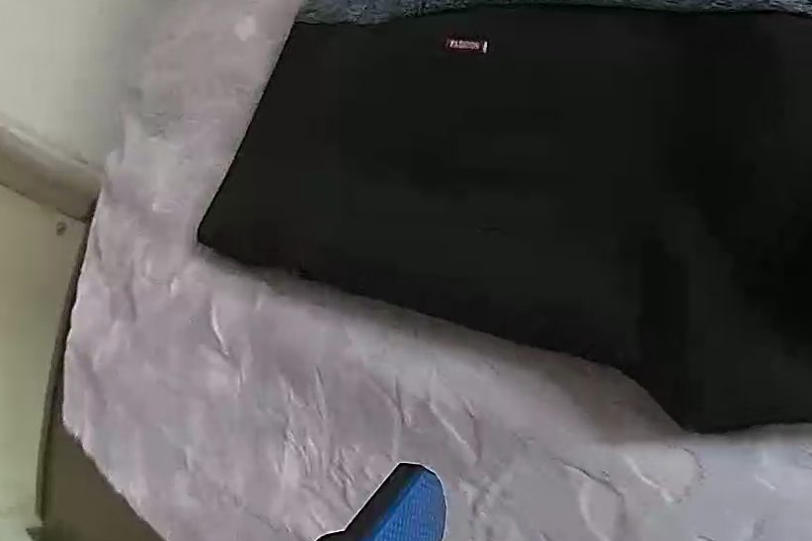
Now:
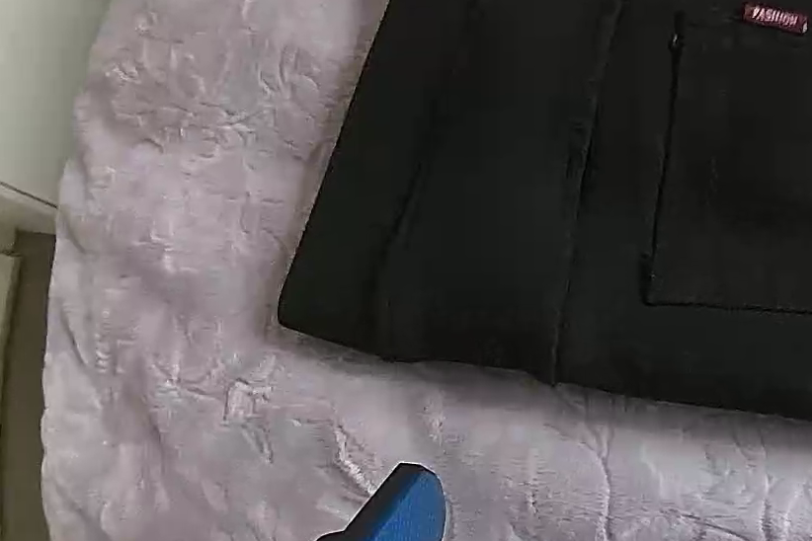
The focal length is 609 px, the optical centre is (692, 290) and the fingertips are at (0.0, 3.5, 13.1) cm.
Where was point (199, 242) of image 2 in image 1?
[172, 194]
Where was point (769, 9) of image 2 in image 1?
[461, 40]
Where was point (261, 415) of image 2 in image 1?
[182, 294]
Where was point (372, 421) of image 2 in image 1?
[231, 299]
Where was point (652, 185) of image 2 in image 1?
[375, 158]
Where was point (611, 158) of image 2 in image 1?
[363, 142]
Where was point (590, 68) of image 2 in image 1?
[362, 89]
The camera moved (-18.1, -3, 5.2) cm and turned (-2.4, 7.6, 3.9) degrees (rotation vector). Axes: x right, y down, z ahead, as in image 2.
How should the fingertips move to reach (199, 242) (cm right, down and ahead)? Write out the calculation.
In image 1: (172, 194)
Lens distortion: too large to triangulate
Estimated depth ≈ 18.1 cm
Right of the camera ≈ -19.4 cm
Down from the camera ≈ -1.9 cm
From the fingertips = (right, down, depth) - fingertips = (-19.4, -1.9, 18.1) - (0.0, 3.5, 13.1) = (-19.4, -5.4, 5.0) cm
Would the fingertips close on that exact spot? no
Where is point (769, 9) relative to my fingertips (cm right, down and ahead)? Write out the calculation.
In image 1: (461, 40)
Lens distortion: too large to triangulate
Estimated depth ≈ 19.2 cm
Right of the camera ≈ 2.6 cm
Down from the camera ≈ -9.7 cm
From the fingertips = (right, down, depth) - fingertips = (2.6, -9.7, 19.2) - (0.0, 3.5, 13.1) = (2.6, -13.2, 6.1) cm
Would the fingertips close on that exact spot? no
